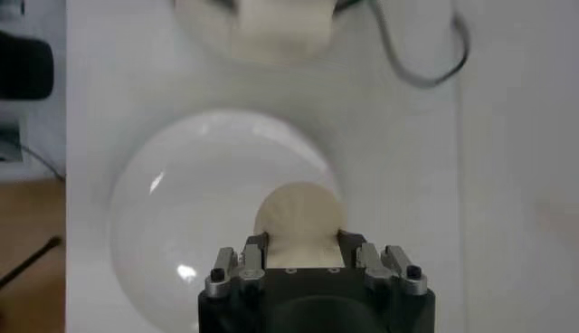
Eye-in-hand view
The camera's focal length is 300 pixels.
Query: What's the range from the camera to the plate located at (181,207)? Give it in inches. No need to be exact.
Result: 16
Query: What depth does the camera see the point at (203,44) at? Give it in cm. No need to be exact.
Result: 43
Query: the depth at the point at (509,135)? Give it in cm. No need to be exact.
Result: 53
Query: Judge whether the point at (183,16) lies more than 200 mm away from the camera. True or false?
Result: true
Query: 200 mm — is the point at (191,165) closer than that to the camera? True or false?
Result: false
